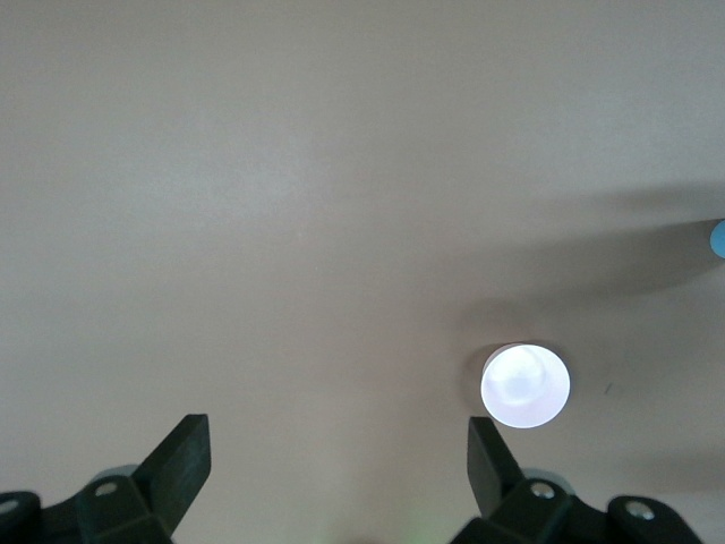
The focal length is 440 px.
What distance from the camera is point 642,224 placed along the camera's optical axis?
58.4 centimetres

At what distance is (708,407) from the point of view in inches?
24.51

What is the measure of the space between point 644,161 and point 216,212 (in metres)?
0.575

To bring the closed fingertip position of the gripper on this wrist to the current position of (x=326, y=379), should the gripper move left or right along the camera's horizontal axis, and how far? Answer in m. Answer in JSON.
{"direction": "left", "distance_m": 0.047}

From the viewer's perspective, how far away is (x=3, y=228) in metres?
0.627

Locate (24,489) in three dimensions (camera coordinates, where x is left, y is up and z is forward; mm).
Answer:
(549, -341, 701)

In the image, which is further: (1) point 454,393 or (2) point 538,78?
(1) point 454,393

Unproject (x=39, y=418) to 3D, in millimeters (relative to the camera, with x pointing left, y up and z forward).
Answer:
(509, -221, 678)

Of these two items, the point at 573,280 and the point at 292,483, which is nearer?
the point at 573,280

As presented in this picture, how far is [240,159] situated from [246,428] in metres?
0.396

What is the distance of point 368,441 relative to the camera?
658mm

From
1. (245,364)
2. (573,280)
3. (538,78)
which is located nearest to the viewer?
(538,78)

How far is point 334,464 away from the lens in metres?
0.666

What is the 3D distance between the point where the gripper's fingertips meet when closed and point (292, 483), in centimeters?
58.1

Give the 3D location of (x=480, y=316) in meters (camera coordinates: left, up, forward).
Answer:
(-0.161, -0.056, 0.617)

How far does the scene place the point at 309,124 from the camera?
582 mm

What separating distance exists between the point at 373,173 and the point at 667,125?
384 millimetres

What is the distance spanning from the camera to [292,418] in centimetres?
65.7

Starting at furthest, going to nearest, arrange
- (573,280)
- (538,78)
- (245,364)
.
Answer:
(245,364) → (573,280) → (538,78)

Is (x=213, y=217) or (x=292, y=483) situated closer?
(x=213, y=217)

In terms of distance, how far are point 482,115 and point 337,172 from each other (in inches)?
8.03

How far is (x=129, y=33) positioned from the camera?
57.3cm

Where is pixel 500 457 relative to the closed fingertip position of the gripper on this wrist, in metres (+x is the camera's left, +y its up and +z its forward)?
(-0.047, 0.012, -0.044)

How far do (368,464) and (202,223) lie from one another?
43.0 cm

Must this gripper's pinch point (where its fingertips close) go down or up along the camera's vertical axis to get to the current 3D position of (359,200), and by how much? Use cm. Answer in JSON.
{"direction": "up", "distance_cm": 16.6}

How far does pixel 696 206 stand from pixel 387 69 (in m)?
0.445

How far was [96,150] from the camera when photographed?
60.2 centimetres
